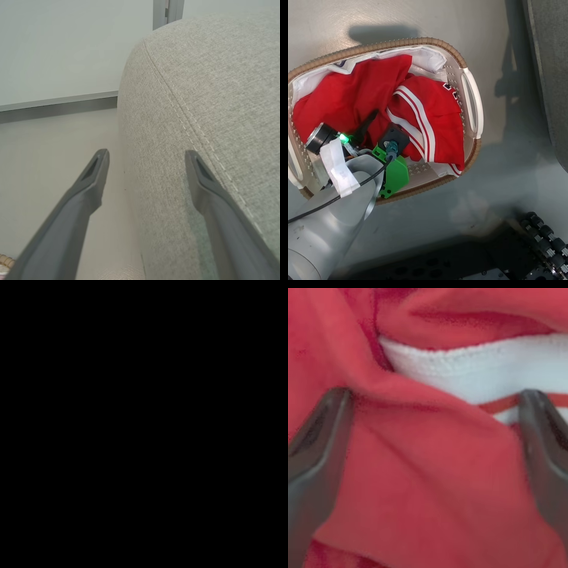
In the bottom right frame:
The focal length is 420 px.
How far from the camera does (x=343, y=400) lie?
0.309ft

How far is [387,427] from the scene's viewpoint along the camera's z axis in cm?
9.9

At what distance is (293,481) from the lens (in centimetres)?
7.6

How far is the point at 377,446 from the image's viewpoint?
0.333 feet

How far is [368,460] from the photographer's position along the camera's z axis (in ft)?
0.329

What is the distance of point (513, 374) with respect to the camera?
0.101 metres

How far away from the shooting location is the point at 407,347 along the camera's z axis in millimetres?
97

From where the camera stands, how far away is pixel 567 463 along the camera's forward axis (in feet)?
0.272
